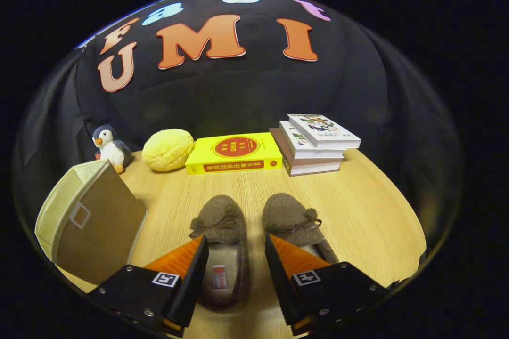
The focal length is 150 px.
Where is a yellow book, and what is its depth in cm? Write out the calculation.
Location: (235, 153)
Edge pixels: (188, 156), (278, 149)
Size in pixels = √((278 − 188)² + (156 − 149)²) = 90 px
True size ≈ 25.6 cm
Distance = focal length × true size ÷ size in pixels = 150 × 25.6 ÷ 90 = 42.7 cm
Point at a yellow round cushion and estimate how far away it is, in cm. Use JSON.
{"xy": [168, 149], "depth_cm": 37.8}
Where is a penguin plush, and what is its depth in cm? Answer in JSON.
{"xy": [110, 147], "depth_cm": 42.5}
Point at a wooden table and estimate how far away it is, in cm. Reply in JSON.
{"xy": [355, 211], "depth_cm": 24.8}
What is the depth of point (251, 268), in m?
0.19
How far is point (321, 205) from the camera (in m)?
0.28
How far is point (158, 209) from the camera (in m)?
0.31
